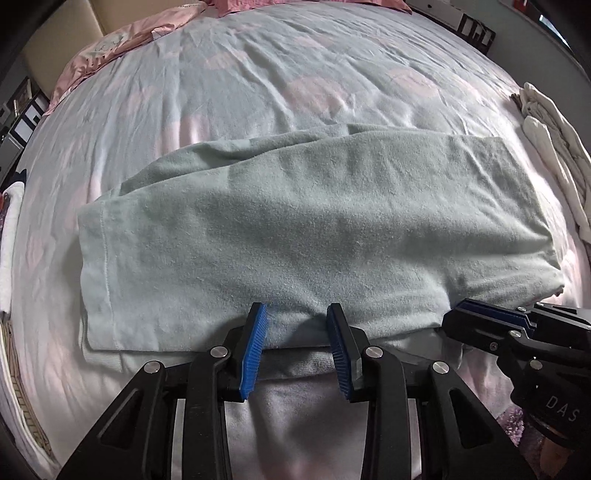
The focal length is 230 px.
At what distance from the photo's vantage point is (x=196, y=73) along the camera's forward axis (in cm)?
23.4

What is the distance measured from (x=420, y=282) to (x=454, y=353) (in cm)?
6.2

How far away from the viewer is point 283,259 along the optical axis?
0.422 feet

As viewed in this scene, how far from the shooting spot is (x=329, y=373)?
12.5 centimetres

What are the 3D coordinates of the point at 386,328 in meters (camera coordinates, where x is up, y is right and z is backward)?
(-0.046, 0.054, -0.121)

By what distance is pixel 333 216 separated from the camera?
12.8 cm

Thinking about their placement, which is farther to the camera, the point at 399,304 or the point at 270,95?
the point at 270,95

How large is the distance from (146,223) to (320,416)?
0.172 metres

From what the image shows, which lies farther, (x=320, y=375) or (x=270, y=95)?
(x=270, y=95)

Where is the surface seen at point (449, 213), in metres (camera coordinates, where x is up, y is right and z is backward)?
(0.025, 0.106, -0.129)

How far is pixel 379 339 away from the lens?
12.3 centimetres

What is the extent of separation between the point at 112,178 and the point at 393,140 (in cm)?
27.2

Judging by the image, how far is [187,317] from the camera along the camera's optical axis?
12.2 cm

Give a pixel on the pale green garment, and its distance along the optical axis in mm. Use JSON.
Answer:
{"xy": [314, 229], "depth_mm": 128}

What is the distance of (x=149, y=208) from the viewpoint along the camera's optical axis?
0.433 ft

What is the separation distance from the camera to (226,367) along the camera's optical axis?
2.92 inches

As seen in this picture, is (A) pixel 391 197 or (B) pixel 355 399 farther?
(A) pixel 391 197

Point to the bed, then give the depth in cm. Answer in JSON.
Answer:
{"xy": [296, 74], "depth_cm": 21.5}

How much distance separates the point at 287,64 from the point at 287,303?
292 millimetres
